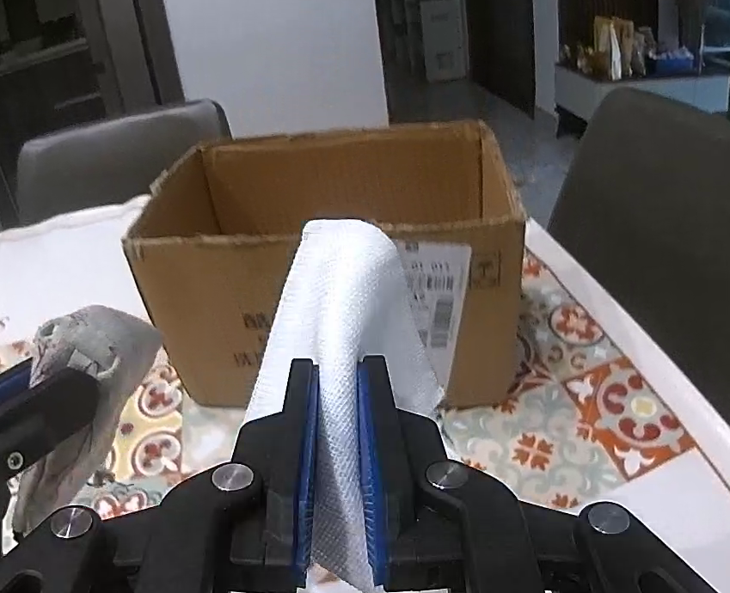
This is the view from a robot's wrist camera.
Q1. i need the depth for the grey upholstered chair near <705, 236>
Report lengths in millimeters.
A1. The camera is 390 millimeters from the grey upholstered chair near <705, 236>.

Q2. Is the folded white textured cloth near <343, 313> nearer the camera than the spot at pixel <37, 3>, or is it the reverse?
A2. It looks like the folded white textured cloth near <343, 313> is nearer.

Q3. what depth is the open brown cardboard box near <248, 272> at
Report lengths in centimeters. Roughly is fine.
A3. Depth: 29 centimeters.

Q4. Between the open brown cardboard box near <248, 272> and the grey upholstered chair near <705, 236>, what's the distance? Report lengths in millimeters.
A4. roughly 375 millimeters

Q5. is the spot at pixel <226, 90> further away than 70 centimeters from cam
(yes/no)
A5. yes

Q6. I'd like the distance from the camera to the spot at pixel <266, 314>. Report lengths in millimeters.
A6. I'd say 305 millimeters.

